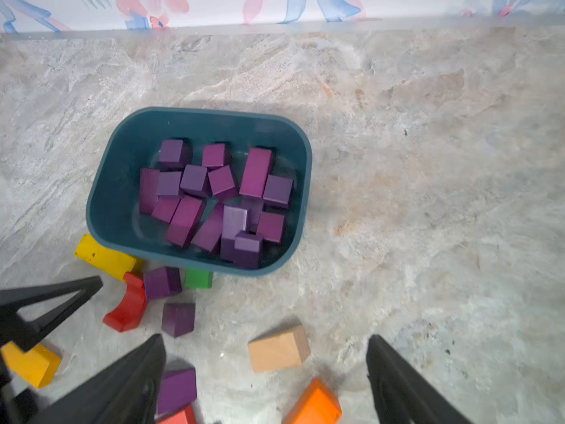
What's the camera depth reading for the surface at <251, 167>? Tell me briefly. The estimated depth of the surface at <251, 167> from the camera is 28 cm.
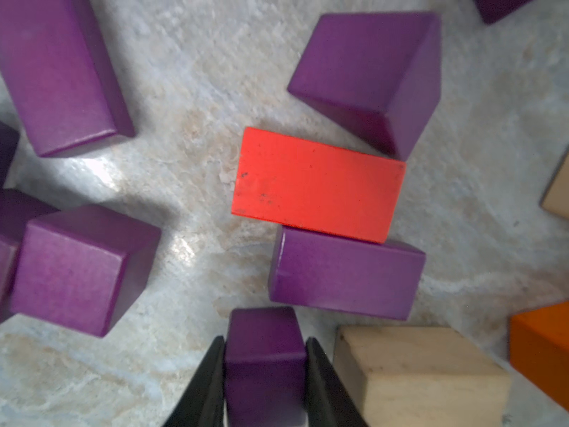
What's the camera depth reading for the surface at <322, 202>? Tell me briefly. The estimated depth of the surface at <322, 202> from the camera is 9 cm.
